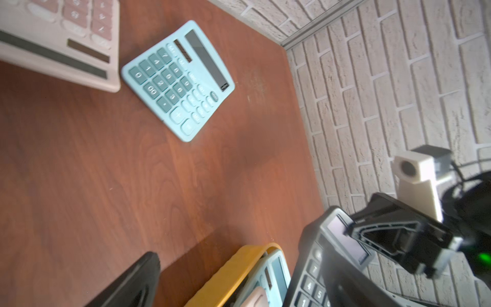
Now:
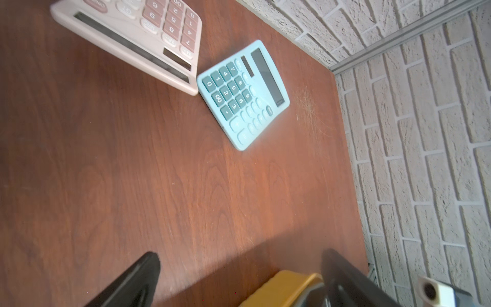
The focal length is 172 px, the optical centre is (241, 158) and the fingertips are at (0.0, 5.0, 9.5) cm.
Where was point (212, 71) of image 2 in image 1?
[140, 60]
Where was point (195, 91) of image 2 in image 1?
[116, 88]
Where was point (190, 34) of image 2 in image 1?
[103, 18]
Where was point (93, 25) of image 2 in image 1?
out of view
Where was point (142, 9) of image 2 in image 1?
out of view
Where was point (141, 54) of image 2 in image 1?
[32, 50]
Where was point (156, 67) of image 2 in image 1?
[57, 64]
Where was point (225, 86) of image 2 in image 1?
[159, 75]
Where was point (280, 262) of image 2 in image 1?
[242, 238]
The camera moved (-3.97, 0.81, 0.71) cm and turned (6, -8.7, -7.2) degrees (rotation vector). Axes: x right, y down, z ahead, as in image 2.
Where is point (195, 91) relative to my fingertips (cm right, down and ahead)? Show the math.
In image 1: (116, 88)
Lens distortion: small
Corrected for the turn = (116, 88) rotated by (-6, 8.7, 7.2) degrees = (163, 102)
Parallax in x = 163 − 195 = -32 px
Pixels from centre = 163 − 241 = -78 px
Depth = (focal length × move right − pixels from centre × move ahead) ÷ parallax = (172 × (-3.97) − (-78) × 0.71) ÷ (-32) = (-682.84 − (-55.38)) ÷ (-32) = -627.46 ÷ (-32) = 19.6 cm
Right of the camera ≈ -5.2 cm
Down from the camera ≈ -7.1 cm
Offset = (right, down, depth) − fingertips = (-5.2, -7.1, 19.6) − (0.0, 5.0, 9.5) = (-5.2, -12.1, 10.1) cm
Between the fingers? no
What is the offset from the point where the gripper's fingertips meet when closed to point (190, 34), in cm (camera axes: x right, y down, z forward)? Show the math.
In image 1: (103, 18)
Lens distortion: small
Corrected for the turn = (103, 18) rotated by (-6, 8.7, 7.2) degrees = (163, 44)
Parallax in x = 163 − 190 = -27 px
Pixels from centre = 163 − 241 = -78 px
Depth = (focal length × move right − pixels from centre × move ahead) ÷ parallax = (172 × (-3.97) − (-78) × 0.71) ÷ (-27) = (-682.84 − (-55.38)) ÷ (-27) = -627.46 ÷ (-27) = 23.2 cm
Right of the camera ≈ -6.9 cm
Down from the camera ≈ -15.6 cm
Offset = (right, down, depth) − fingertips = (-6.9, -15.6, 23.2) − (0.0, 5.0, 9.5) = (-6.9, -20.6, 13.7) cm
Between the fingers? no
